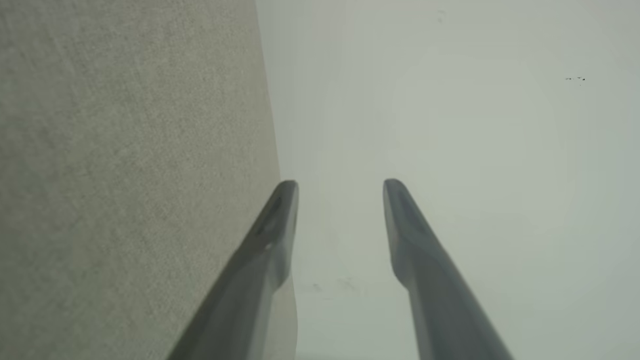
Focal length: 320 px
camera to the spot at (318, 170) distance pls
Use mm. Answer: 715
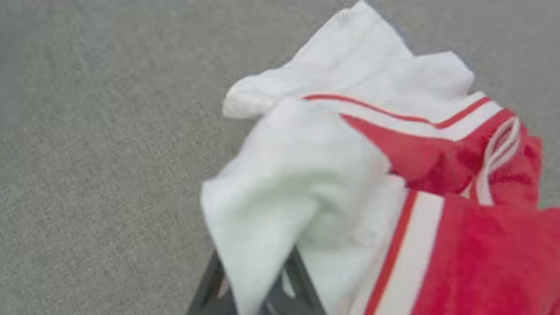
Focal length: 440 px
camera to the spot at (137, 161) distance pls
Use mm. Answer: 215
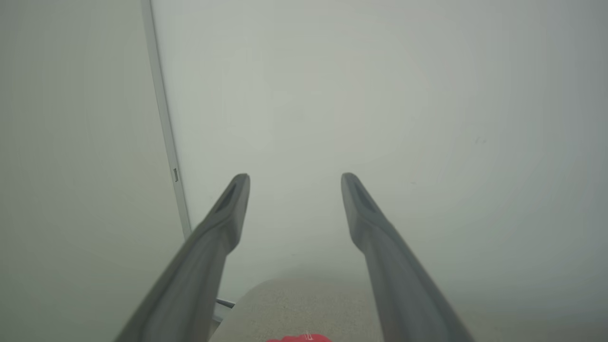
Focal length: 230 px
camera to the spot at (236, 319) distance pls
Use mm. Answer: 371
